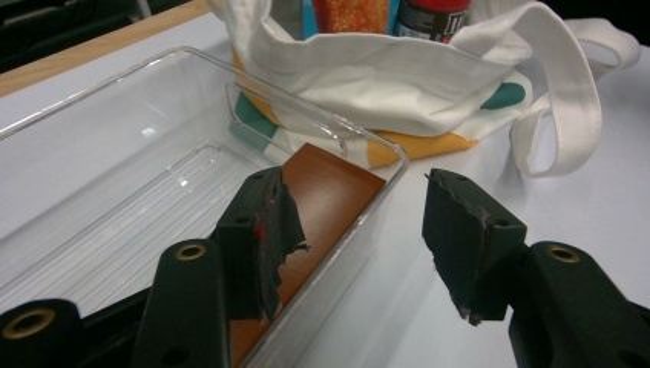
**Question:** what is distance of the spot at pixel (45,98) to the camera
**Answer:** 28.4 cm

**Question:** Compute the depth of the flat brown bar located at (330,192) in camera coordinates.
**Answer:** 15.5 cm

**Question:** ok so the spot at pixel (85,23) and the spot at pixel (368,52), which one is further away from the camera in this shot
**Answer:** the spot at pixel (85,23)

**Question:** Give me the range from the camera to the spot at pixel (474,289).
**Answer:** 7.4 cm

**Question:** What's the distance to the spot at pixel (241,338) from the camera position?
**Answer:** 11.2 cm

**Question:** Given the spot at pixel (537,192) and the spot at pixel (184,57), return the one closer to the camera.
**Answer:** the spot at pixel (184,57)

